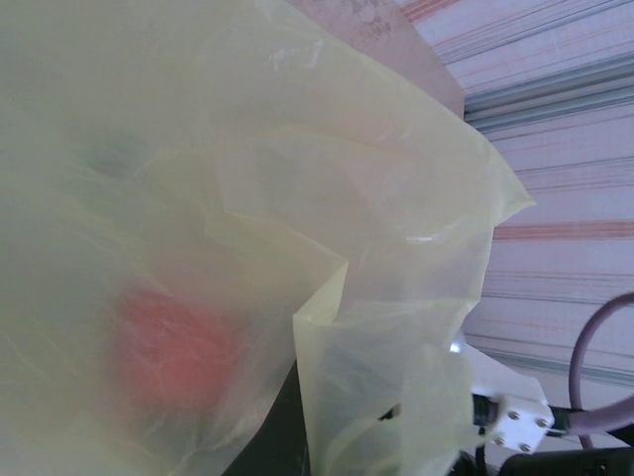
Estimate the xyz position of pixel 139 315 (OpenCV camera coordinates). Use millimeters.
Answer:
(-127, 59, 281)

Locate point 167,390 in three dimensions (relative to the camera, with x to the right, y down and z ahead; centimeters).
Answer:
(-11.0, 11.7, 28.9)

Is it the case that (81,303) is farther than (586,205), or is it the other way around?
(586,205)

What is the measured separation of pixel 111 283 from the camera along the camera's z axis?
27.0 centimetres

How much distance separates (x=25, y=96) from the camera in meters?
0.246

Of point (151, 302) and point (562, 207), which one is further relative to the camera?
point (562, 207)

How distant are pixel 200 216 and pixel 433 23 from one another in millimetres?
511

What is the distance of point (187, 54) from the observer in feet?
1.042

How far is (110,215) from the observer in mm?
272

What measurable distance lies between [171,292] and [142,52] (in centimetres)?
18.6

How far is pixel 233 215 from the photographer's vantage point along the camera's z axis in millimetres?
327

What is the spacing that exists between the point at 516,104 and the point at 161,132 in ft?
2.259

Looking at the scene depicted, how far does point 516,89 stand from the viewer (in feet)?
2.350

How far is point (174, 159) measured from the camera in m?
0.301

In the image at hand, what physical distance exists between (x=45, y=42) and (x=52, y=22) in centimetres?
1.5

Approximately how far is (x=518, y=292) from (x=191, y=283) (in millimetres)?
595

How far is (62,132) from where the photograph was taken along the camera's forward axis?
25.9 cm

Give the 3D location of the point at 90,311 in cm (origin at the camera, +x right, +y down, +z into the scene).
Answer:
(-15.2, 5.2, 26.2)

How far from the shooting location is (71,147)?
26.2cm

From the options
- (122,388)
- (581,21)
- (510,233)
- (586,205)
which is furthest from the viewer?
(510,233)

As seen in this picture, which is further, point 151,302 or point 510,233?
point 510,233

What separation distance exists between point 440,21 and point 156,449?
659mm

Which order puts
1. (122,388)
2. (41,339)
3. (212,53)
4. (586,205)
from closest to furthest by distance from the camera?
(41,339) → (122,388) → (212,53) → (586,205)
